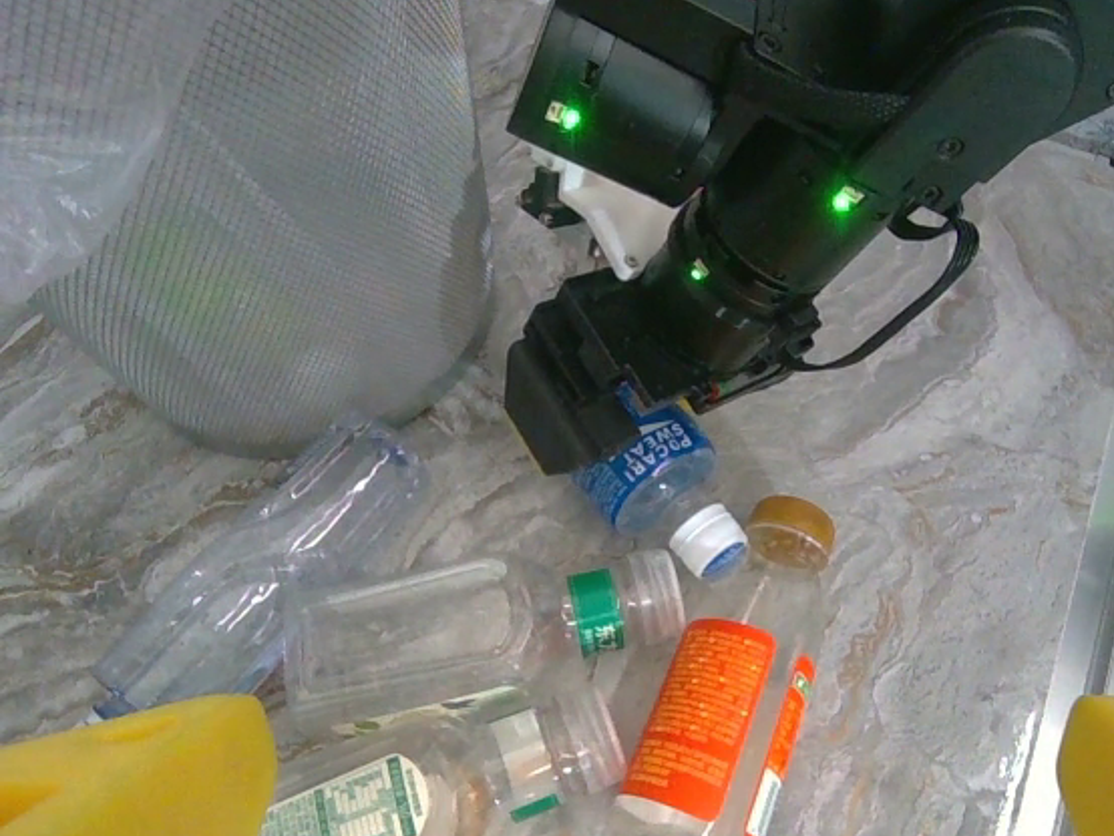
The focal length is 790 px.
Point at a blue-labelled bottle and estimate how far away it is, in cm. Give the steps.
Location: (650, 493)
Edges: (635, 537), (715, 457)
Apparent span = √((715 - 635)² + (537 - 457)²) = 113 px
Physical span ≈ 5.4 cm
Depth = focal length × physical span / apparent span = 790 × 5.4 / 113 = 37.8 cm
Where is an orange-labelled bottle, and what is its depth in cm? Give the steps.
Location: (712, 756)
Edges: (678, 651), (807, 702)
Apparent span = √((807 - 678)² + (702 - 651)²) = 139 px
Physical span ≈ 5.5 cm
Depth = focal length × physical span / apparent span = 790 × 5.5 / 139 = 31.3 cm
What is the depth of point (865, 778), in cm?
34.0
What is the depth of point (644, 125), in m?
0.219
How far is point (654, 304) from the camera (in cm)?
29.0
